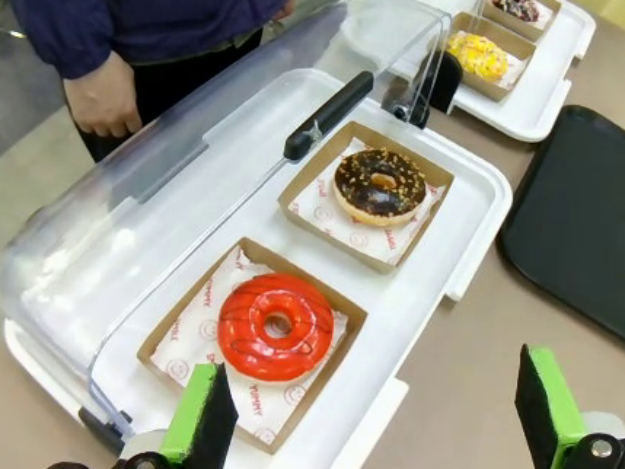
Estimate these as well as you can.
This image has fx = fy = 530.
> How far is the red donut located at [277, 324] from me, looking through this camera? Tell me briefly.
Measured from the camera, the red donut located at [277, 324] is 42.6 cm away.
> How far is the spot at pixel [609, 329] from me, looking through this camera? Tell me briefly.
Measured from the camera, the spot at pixel [609, 329] is 48.6 cm away.
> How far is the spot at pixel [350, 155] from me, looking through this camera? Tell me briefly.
Measured from the camera, the spot at pixel [350, 155] is 53.9 cm away.
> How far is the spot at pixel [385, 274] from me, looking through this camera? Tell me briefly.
Measured from the camera, the spot at pixel [385, 274] is 48.7 cm away.
